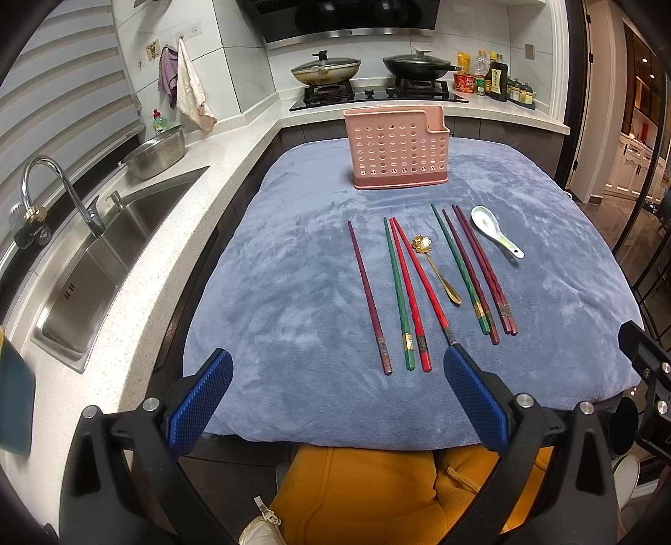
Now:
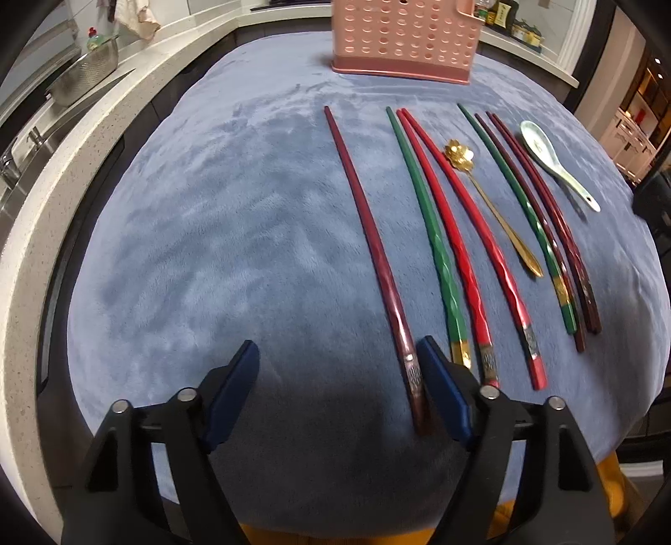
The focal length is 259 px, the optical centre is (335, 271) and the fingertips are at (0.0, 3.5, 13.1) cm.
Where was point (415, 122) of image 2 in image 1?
[399, 226]
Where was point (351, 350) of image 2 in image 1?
[356, 337]
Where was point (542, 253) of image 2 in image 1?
[467, 291]
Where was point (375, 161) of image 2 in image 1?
[373, 254]
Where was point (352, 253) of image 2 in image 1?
[359, 299]
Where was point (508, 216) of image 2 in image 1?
[447, 275]
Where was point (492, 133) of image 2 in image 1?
[451, 222]
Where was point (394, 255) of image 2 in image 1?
[377, 299]
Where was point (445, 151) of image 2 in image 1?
[413, 243]
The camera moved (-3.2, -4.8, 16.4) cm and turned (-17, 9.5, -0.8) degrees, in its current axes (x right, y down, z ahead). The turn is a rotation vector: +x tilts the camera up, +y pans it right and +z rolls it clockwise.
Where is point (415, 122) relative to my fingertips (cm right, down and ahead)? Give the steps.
Match in image 1: (399, 226)
Lens distortion: too large to triangulate
Depth ≈ 18.6 cm
Right of the camera ≈ 6.8 cm
Down from the camera ≈ -12.7 cm
From the fingertips = (right, down, depth) − fingertips = (6.8, -12.7, 18.6) − (0.0, 3.5, 13.1) = (6.8, -16.2, 5.5) cm
Between the fingers? no
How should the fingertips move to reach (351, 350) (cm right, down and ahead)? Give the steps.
Match in image 1: (356, 337)
Lens distortion: small
Corrected for the turn = (356, 337) rotated by (17, -9.5, 0.8) degrees = (312, 259)
Parallax in y = 259 − 350 = -91 px
Pixels from centre = 259 − 271 = -12 px
Depth = (focal length × move down − pixels from centre × move ahead) / parallax = (259 × (-4.8) − (-12) × 16.4) / (-91) = (-1243.2 − (-196.8)) / (-91) = -1046.4 / (-91) = 11.5 cm
Right of the camera = (x − centre x) × depth / focal length = (351 − 335) × 11.5 / 259 = 0.7 cm
Down from the camera = (y − centre y) × depth / focal length = (350 − 271) × 11.5 / 259 = 3.5 cm
From the fingertips = (right, down, depth) − fingertips = (0.7, 3.5, 11.5) − (0.0, 3.5, 13.1) = (0.7, 0.0, -1.6) cm
Between the fingers? yes
